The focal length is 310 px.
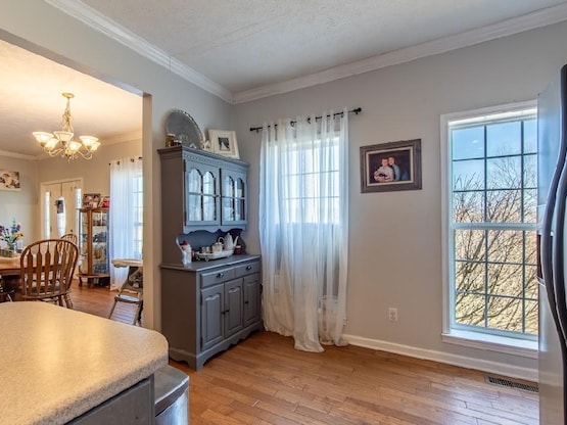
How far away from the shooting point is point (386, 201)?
2814 millimetres

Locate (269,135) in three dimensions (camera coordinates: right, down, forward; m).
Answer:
(-0.16, -0.82, 3.26)

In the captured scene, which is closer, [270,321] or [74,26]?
[74,26]

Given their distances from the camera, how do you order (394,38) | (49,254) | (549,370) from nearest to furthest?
(549,370), (394,38), (49,254)

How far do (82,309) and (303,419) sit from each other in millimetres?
3502

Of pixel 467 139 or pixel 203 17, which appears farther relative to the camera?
pixel 467 139

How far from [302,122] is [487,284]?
216 centimetres

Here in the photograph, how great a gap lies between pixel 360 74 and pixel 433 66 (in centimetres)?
62

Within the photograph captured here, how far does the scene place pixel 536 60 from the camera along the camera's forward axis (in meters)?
2.34

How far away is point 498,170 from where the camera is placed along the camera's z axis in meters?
2.55

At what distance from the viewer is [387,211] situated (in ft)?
9.22

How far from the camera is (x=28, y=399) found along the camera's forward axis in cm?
51

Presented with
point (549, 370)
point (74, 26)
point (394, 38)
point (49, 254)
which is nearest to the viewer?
point (549, 370)

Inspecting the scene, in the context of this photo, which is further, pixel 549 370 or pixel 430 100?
pixel 430 100

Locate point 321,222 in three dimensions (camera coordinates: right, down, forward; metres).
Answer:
(0.36, 0.09, 2.95)

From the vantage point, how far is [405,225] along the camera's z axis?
2.75 metres

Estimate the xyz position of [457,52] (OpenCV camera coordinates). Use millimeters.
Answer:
(1412, -1305, 2571)

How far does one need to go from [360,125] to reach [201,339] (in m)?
2.36

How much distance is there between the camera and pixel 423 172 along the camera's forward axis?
8.80 ft

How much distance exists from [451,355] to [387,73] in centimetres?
248

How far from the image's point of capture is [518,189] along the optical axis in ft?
8.13

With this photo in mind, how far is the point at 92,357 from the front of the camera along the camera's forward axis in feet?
2.23

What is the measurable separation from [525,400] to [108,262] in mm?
5633
